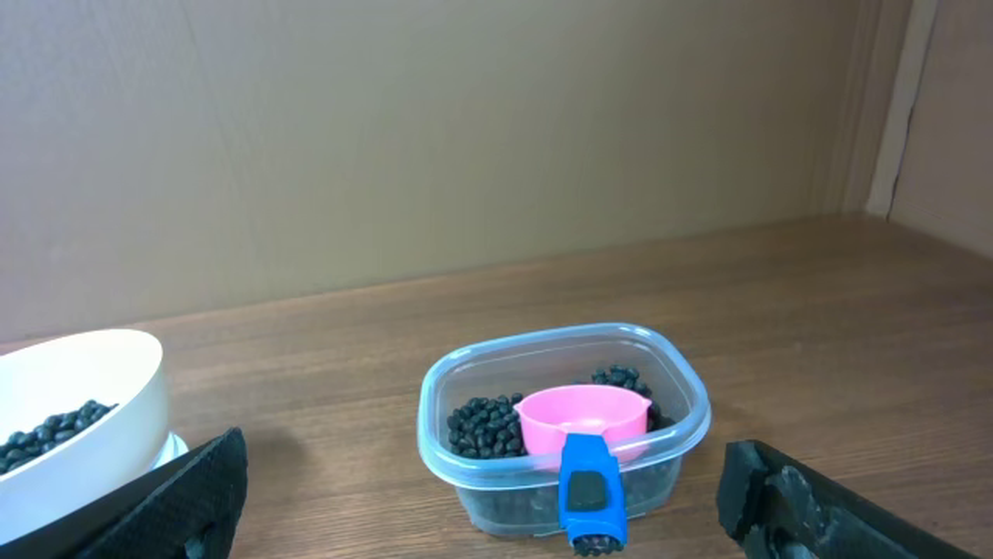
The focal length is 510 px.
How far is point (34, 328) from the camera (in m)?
0.62
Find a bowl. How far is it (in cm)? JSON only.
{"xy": [95, 365], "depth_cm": 36.5}
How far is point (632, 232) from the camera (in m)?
0.64
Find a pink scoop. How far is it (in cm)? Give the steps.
Position in the image: (601, 410)
Edge pixels: (522, 426), (650, 403)
Apparent size = √((650 − 522)² + (426 − 403)²) = 130 px
Actual size ≈ 7.5 cm
Distance from the camera = focal length × actual size ÷ apparent size = 510 × 7.5 ÷ 130 = 29.4 cm
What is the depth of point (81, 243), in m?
0.58
